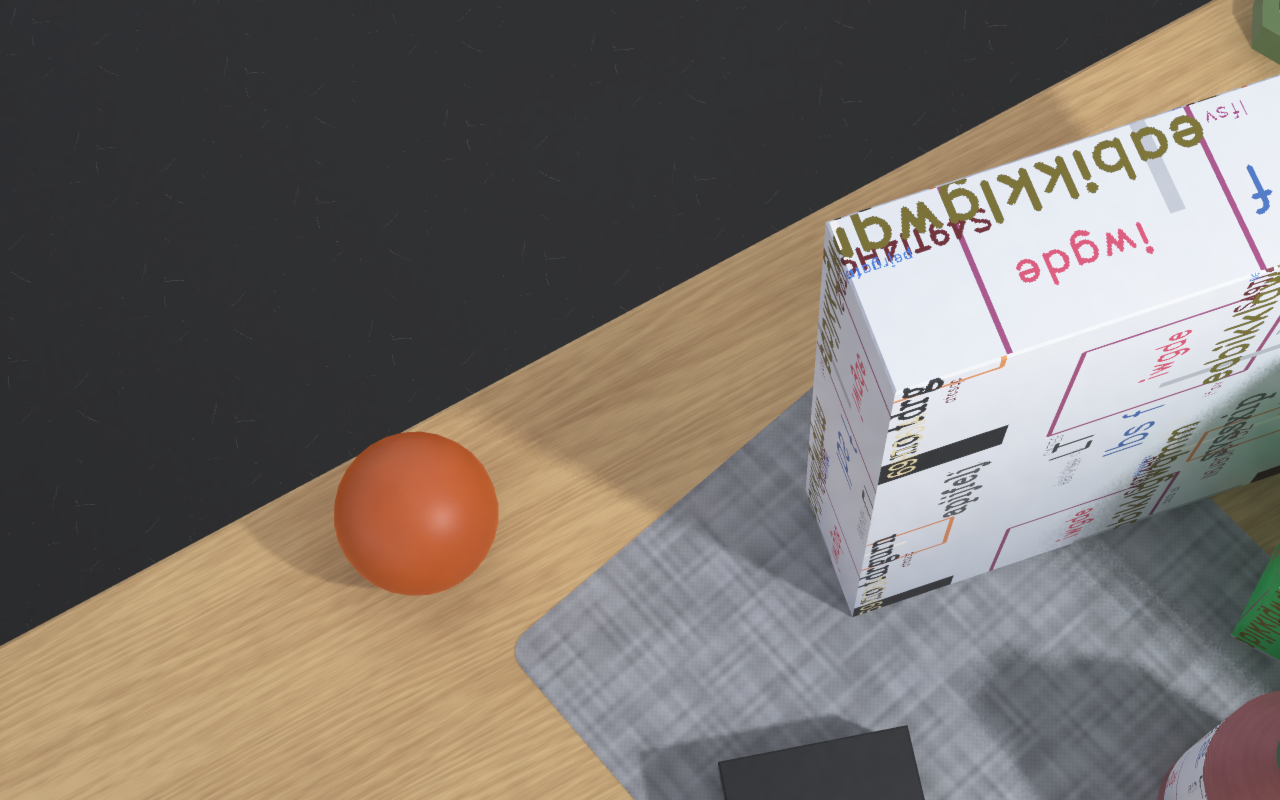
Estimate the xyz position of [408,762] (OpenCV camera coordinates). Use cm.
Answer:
(-9.4, 14.8, 81.3)

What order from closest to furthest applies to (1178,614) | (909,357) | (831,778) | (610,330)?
(909,357) → (831,778) → (1178,614) → (610,330)

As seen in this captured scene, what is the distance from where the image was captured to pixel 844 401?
2.161ft

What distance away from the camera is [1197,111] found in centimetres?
58.9

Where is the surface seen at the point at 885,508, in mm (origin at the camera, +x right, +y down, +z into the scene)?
(83, 37, 677)

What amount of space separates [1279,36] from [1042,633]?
288 millimetres

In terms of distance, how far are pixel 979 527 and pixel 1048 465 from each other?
60 mm

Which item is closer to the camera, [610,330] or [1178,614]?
[1178,614]

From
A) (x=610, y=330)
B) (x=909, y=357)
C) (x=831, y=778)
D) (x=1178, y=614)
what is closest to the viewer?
(x=909, y=357)

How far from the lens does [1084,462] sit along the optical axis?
2.321ft

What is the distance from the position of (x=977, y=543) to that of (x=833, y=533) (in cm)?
5.8

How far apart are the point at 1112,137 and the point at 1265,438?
0.223 m

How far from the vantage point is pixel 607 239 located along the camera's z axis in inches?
68.98

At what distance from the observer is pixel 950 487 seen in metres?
0.680

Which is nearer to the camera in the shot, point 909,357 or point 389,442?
point 909,357

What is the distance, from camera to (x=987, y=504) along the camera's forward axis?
71.8 centimetres

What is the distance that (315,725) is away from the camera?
0.820m

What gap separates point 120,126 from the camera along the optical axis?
181.7 centimetres

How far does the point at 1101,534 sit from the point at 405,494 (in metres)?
0.287

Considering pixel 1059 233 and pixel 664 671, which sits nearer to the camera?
pixel 1059 233

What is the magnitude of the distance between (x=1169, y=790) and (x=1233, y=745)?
0.281 ft

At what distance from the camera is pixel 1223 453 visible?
76.5 cm

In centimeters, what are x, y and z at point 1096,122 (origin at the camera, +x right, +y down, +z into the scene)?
(20.4, -12.4, 89.1)
